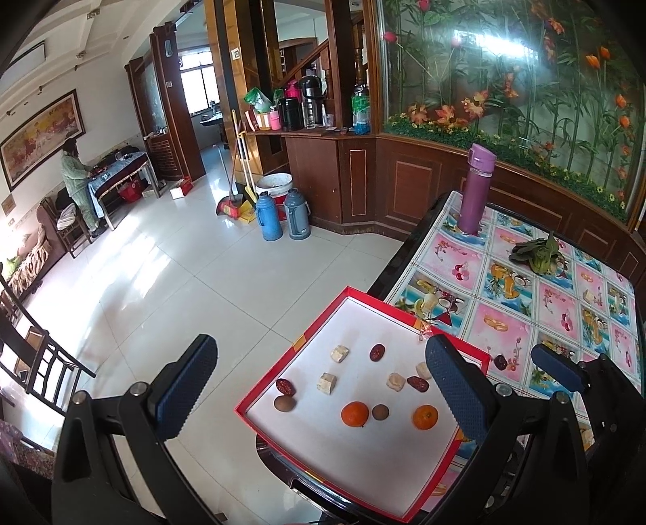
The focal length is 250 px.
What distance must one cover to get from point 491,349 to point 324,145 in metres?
1.403

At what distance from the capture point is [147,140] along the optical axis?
3.090 m

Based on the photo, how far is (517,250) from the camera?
44.6cm

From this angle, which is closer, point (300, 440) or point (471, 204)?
point (300, 440)

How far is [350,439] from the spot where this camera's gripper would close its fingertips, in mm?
221

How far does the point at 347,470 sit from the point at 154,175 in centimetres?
374.4

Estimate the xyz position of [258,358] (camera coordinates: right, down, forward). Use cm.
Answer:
(-30.6, 45.5, 113.6)

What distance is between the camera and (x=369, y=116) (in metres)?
1.265

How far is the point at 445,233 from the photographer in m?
0.543

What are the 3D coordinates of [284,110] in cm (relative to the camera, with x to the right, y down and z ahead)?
(-23.0, -100.4, 137.2)

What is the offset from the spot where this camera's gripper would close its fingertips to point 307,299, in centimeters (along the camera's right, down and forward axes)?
(-7.5, 15.5, 126.5)

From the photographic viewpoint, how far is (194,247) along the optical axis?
188.0cm

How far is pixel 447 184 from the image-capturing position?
1254 mm

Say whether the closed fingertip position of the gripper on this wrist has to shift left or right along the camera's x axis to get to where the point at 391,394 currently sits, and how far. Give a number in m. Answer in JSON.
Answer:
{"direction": "right", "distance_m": 0.096}

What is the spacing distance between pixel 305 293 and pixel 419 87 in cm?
137.4

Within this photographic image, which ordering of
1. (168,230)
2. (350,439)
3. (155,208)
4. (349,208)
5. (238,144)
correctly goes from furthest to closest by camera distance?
1. (155,208)
2. (168,230)
3. (238,144)
4. (349,208)
5. (350,439)

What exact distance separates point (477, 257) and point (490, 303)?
13.6 cm

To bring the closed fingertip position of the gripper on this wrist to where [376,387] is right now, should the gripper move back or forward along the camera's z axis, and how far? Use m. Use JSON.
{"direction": "forward", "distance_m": 0.171}

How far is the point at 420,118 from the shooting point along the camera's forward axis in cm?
115.1

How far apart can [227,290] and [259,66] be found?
1719 mm

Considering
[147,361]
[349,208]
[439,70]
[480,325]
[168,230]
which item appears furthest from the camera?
[168,230]

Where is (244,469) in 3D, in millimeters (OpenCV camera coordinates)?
(-313, 840, 738)

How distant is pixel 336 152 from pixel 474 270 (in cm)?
118.5

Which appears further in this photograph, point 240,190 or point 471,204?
point 240,190

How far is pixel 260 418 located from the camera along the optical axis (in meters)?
0.280

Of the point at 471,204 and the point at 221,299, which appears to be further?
the point at 221,299

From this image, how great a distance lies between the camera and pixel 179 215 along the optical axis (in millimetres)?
2370
